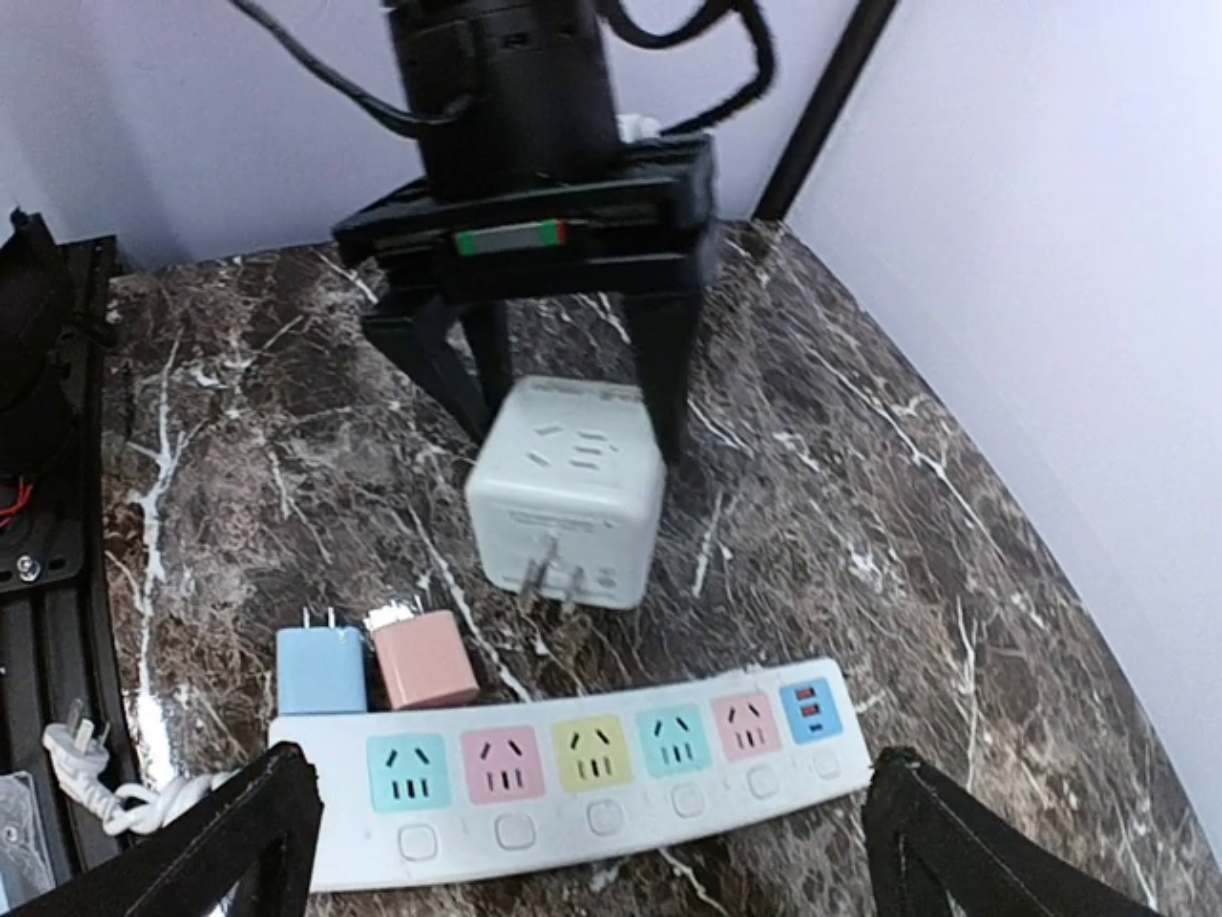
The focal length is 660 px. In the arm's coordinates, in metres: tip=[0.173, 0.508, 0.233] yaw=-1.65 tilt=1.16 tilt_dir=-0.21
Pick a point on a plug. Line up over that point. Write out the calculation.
Plug: pixel (319, 660)
Where the gripper would land: (464, 863)
Offset right in the image ~ -0.074 m
Offset up in the image ~ 0.083 m
Image right, in the arm's axes = (cos(yaw), sin(yaw)) = (cos(-1.65), sin(-1.65)) = (-0.079, -0.997)
Image up, in the arm's axes = (-sin(yaw), cos(yaw)) = (0.997, -0.079)
Move = offset right * image right + offset up * image up = -0.074 * (-0.079, -0.997) + 0.083 * (0.997, -0.079) = (0.089, 0.067) m
New position = tip + move = (0.173, 0.508) + (0.089, 0.067) = (0.262, 0.575) m
Length of the move = sqrt(0.089**2 + 0.067**2) = 0.111 m
Lined up already (within 0.02 m)? 0.111 >= 0.02, so no
